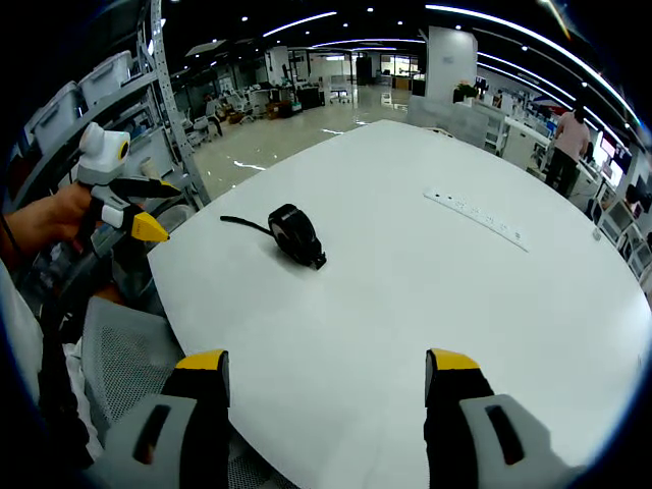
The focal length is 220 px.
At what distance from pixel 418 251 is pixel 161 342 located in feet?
1.60

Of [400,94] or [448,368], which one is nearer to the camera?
[448,368]

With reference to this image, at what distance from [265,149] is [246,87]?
11.164ft

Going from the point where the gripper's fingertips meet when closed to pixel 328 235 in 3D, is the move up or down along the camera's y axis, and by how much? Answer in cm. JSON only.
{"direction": "up", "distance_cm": 8.9}

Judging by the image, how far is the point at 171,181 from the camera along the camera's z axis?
0.78 metres

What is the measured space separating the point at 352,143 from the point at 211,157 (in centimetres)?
328.0

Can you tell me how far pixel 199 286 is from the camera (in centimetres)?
34.4

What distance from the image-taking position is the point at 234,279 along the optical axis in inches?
13.81

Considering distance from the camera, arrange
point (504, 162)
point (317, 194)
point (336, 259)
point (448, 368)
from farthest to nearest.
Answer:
1. point (504, 162)
2. point (317, 194)
3. point (336, 259)
4. point (448, 368)

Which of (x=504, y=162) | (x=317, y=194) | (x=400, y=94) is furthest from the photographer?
(x=400, y=94)

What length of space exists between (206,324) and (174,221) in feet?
4.21

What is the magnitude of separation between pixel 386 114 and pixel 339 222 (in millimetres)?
4578

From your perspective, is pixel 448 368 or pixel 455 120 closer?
pixel 448 368

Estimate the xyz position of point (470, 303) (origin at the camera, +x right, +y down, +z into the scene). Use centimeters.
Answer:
(22.5, 8.5, 28.8)

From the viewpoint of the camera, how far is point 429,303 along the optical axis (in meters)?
0.30

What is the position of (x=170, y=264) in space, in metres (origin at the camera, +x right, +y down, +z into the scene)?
(-0.359, 0.031, 0.387)

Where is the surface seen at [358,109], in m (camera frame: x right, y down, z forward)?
(0.631, -3.245, 4.178)

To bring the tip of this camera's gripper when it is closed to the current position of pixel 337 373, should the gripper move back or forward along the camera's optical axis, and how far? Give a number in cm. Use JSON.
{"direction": "forward", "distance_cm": 11.7}

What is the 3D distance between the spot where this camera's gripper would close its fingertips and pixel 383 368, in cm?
16.0

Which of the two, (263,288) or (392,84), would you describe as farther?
(392,84)

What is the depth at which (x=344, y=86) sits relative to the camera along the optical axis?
15.696 ft

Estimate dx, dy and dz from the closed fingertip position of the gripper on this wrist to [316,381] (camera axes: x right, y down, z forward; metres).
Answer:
(-0.022, 0.104, 0.111)

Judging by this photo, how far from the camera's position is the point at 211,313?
30.8cm

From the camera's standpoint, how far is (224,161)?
9.009ft

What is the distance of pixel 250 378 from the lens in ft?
0.78

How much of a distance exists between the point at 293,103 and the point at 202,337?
16.788 ft

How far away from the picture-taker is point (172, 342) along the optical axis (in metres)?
0.28
